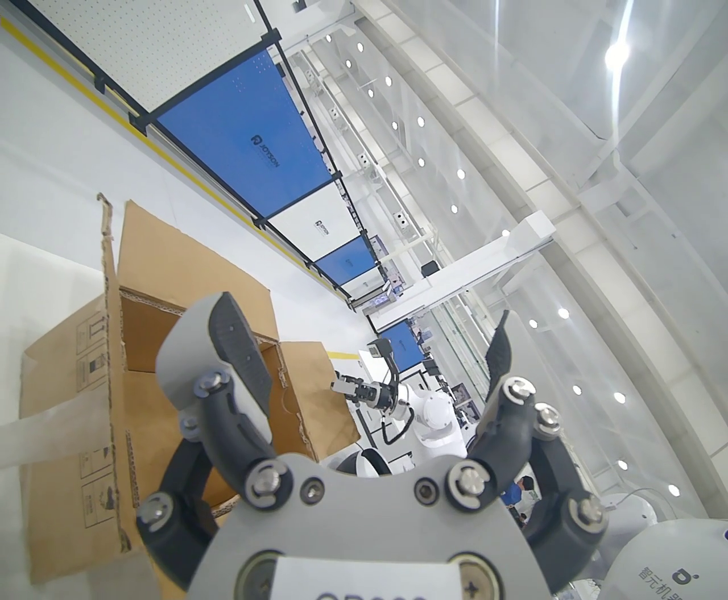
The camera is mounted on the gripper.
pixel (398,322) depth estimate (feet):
21.2
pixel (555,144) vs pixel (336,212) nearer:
pixel (336,212)
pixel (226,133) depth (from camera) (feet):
6.8
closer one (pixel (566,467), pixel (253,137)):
pixel (566,467)
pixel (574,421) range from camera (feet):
20.2
